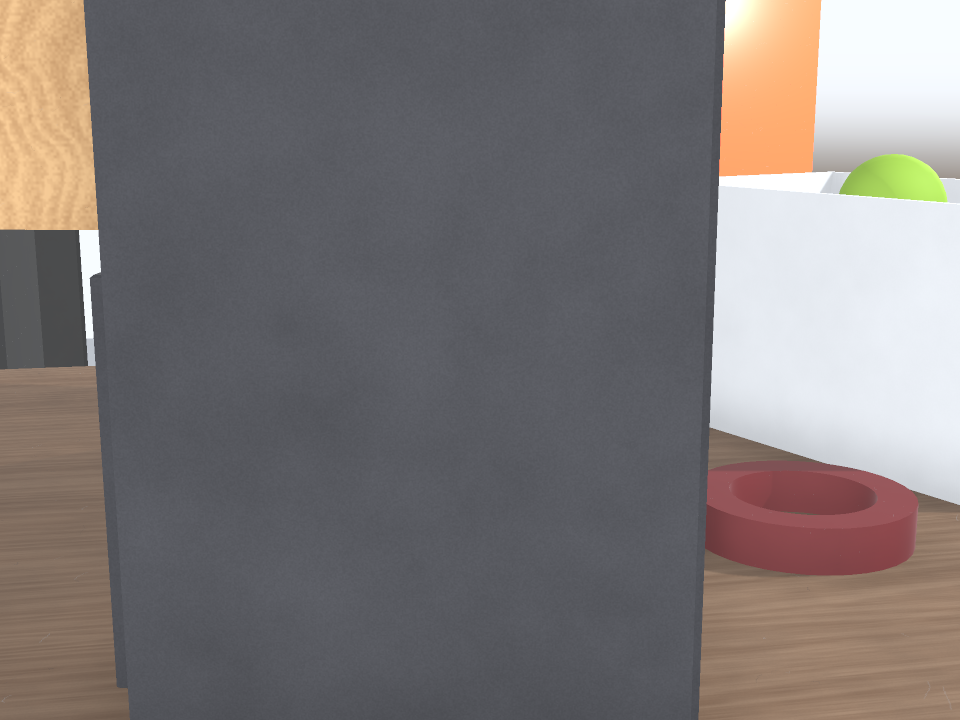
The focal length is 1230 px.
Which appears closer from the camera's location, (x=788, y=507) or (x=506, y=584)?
(x=506, y=584)

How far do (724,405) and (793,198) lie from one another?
0.513ft

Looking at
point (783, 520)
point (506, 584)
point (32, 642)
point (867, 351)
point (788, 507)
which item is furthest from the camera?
point (867, 351)

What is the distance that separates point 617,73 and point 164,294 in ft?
0.53

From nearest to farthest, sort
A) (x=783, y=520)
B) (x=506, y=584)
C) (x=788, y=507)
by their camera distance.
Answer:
1. (x=506, y=584)
2. (x=783, y=520)
3. (x=788, y=507)

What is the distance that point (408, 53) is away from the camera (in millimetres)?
382

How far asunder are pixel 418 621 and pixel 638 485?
8.9 centimetres

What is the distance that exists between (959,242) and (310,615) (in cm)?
44.5

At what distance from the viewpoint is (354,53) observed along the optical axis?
38.3 cm

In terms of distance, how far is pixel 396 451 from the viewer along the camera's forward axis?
1.339 ft

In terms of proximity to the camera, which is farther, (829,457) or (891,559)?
(829,457)

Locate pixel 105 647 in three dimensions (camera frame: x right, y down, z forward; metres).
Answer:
(-0.158, 0.122, 0.521)

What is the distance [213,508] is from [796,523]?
0.31 meters

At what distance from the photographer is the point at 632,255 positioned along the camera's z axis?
39.1 centimetres

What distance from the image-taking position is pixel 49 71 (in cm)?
41.1

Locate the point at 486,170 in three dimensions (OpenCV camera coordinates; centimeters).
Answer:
(0.2, -6.0, 38.8)

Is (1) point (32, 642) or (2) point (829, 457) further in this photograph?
(2) point (829, 457)

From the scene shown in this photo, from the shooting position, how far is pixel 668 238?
389 millimetres

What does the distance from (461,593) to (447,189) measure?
0.14m

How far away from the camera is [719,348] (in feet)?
2.81

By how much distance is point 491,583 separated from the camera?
0.42 metres

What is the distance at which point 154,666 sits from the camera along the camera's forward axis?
42.9cm

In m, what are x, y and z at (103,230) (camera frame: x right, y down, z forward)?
(-0.122, -0.042, 0.399)
